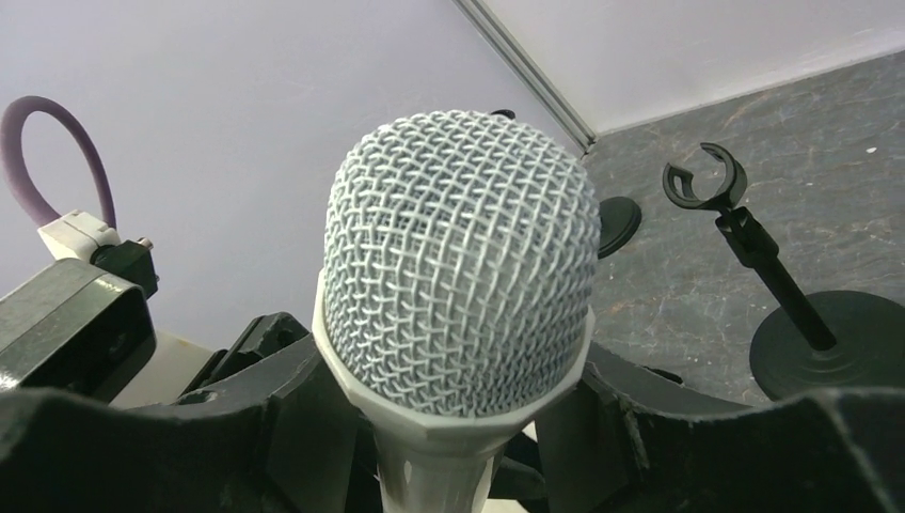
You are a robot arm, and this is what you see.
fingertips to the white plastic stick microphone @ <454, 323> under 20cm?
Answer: yes
